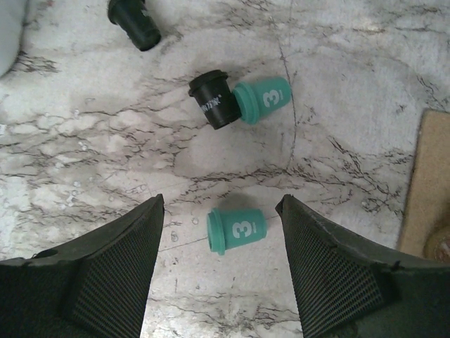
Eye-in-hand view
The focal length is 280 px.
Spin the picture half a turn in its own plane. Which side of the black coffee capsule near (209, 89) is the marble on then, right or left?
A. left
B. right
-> B.
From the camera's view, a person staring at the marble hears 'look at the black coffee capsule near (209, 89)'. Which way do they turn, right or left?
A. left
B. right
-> B.
